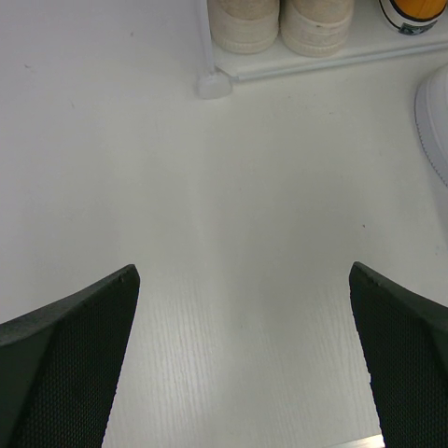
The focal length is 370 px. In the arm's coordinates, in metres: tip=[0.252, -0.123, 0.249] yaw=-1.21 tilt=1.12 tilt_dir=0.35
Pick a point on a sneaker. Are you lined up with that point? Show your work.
Sneaker: pixel (245, 25)
Going straight down, the gripper lands at: (238, 299)
Gap right in the image: about 0.007 m
Gap up in the image: about 0.280 m
Image right, in the arm's axes = (cos(yaw), sin(yaw)) = (cos(-1.21), sin(-1.21)) = (0.353, -0.936)
Image up, in the arm's axes = (-sin(yaw), cos(yaw)) = (0.936, 0.353)
Move = gap right * image right + gap up * image up = 0.007 * (0.353, -0.936) + 0.280 * (0.936, 0.353) = (0.265, 0.092) m
Target = tip + move = (0.252, -0.123) + (0.265, 0.092) = (0.517, -0.031) m
Distance to move = sqrt(0.265^2 + 0.092^2) = 0.281 m
Lined up (within 0.02 m)? 0.281 >= 0.02, so no
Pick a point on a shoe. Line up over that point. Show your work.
Shoe: pixel (315, 25)
Going straight down, the gripper lands at: (238, 299)
Gap right in the image: about 0.082 m
Gap up in the image: about 0.280 m
Image right, in the arm's axes = (cos(yaw), sin(yaw)) = (cos(-1.21), sin(-1.21)) = (0.353, -0.936)
Image up, in the arm's axes = (-sin(yaw), cos(yaw)) = (0.936, 0.353)
Move = gap right * image right + gap up * image up = 0.082 * (0.353, -0.936) + 0.280 * (0.936, 0.353) = (0.291, 0.022) m
Target = tip + move = (0.252, -0.123) + (0.291, 0.022) = (0.543, -0.101) m
Distance to move = sqrt(0.291^2 + 0.022^2) = 0.292 m
Lined up before moving (within 0.02 m)? 0.292 >= 0.02, so no
